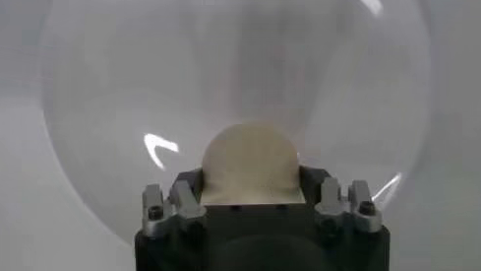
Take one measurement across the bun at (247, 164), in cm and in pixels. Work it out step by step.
Actual size ≈ 6.8 cm
Edge pixels: (202, 165), (298, 163)
Apparent size = sqrt((298 - 202)^2 + (165 - 163)^2) = 96 px
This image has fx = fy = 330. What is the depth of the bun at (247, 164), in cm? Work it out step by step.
Distance = focal length * actual size / apparent size = 330 * 6.8 / 96 = 23.4 cm
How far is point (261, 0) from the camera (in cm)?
26.6
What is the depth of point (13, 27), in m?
0.265
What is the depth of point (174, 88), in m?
0.267
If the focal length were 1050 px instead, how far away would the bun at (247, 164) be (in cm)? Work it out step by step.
Distance = focal length * actual size / apparent size = 1050 * 6.8 / 96 = 74.4 cm
